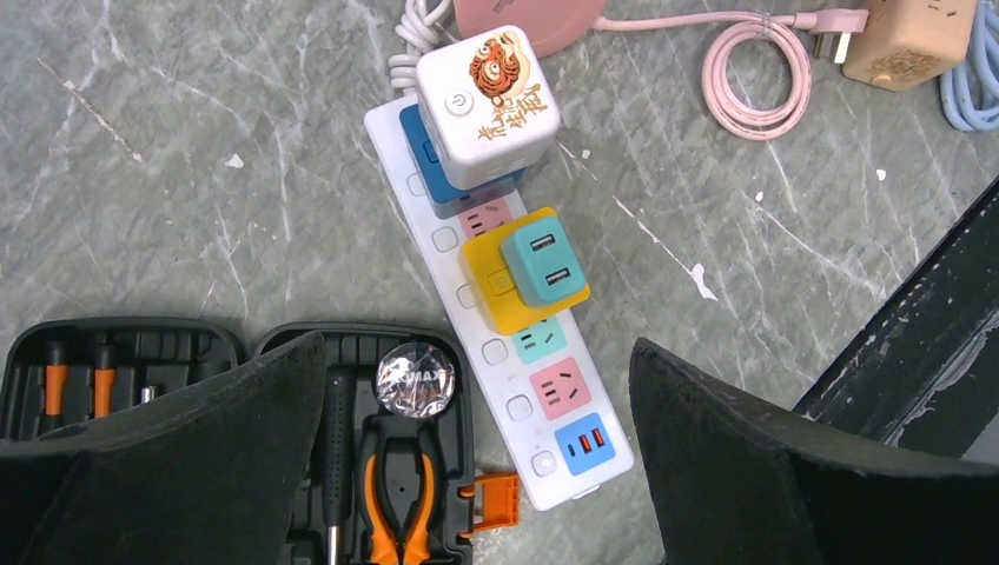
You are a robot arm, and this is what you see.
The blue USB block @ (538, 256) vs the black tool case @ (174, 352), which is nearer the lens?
blue USB block
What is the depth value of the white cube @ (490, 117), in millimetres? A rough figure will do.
234
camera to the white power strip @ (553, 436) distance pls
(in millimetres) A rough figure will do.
348
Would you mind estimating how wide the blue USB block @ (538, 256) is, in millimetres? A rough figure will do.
33
